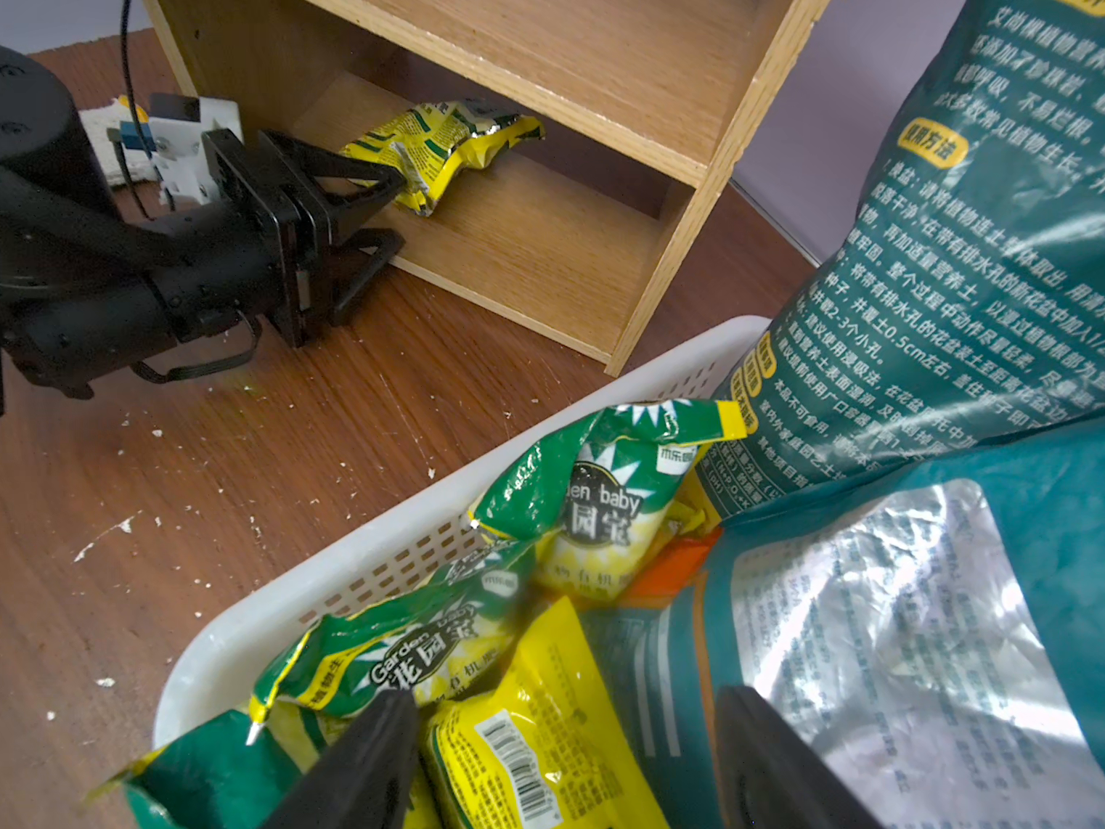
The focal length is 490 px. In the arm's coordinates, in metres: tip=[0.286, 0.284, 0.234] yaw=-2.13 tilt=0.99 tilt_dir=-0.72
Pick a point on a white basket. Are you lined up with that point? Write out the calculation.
White basket: pixel (416, 536)
Where the gripper would land if it went straight down: (470, 717)
Error right in the image ≈ -0.026 m
Error up in the image ≈ 0.065 m
Image right, in the arm's axes = (cos(yaw), sin(yaw)) = (cos(-2.13), sin(-2.13)) = (-0.531, -0.848)
Image up, in the arm's axes = (-sin(yaw), cos(yaw)) = (0.848, -0.531)
Move = error right × image right + error up × image up = -0.026 × (-0.531, -0.848) + 0.065 × (0.848, -0.531) = (0.069, -0.012) m
Target = tip + move = (0.286, 0.284) + (0.069, -0.012) = (0.355, 0.272) m
Length of the move = √(0.069² + (-0.012)²) = 0.070 m
Lined up (within 0.02 m)? 0.070 ≥ 0.02, so no
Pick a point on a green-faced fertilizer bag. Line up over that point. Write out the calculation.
Green-faced fertilizer bag: pixel (1016, 295)
Where the gripper would land if it went straight down: (470, 717)
Error right in the image ≈ 0.143 m
Error up in the image ≈ 0.107 m
Image right, in the arm's axes = (cos(yaw), sin(yaw)) = (cos(-2.13), sin(-2.13)) = (-0.531, -0.848)
Image up, in the arm's axes = (-sin(yaw), cos(yaw)) = (0.848, -0.531)
Move = error right × image right + error up × image up = 0.143 × (-0.531, -0.848) + 0.107 × (0.848, -0.531) = (0.015, -0.178) m
Target = tip + move = (0.286, 0.284) + (0.015, -0.178) = (0.301, 0.106) m
Length of the move = √(0.015² + (-0.178)²) = 0.179 m
Lined up already (within 0.02 m)? 0.179 ≥ 0.02, so no
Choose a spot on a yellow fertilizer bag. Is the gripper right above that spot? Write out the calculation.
Yellow fertilizer bag: pixel (547, 800)
Where the gripper would land if it went straight down: (470, 717)
Error right in the image ≈ 0.025 m
Error up in the image ≈ -0.022 m
Image right, in the arm's axes = (cos(yaw), sin(yaw)) = (cos(-2.13), sin(-2.13)) = (-0.531, -0.848)
Image up, in the arm's axes = (-sin(yaw), cos(yaw)) = (0.848, -0.531)
Move = error right × image right + error up × image up = 0.025 × (-0.531, -0.848) + (-0.022) × (0.848, -0.531) = (-0.032, -0.010) m
Target = tip + move = (0.286, 0.284) + (-0.032, -0.010) = (0.254, 0.274) m
Length of the move = √((-0.032)² + (-0.010)²) = 0.034 m
Lined up (within 0.02 m)? 0.034 ≥ 0.02, so no
